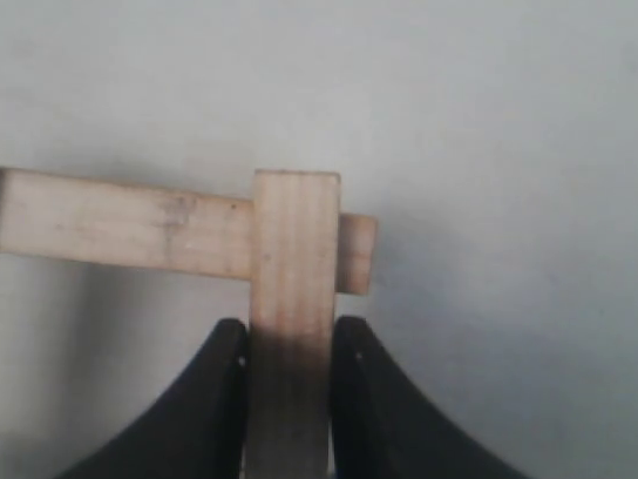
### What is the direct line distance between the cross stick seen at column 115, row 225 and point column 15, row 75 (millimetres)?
75

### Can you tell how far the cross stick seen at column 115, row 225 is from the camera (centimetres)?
10.6

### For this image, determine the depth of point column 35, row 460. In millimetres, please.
168

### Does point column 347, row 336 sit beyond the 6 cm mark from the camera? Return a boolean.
True

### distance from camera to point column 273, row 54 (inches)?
6.4

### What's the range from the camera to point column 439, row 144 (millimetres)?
178

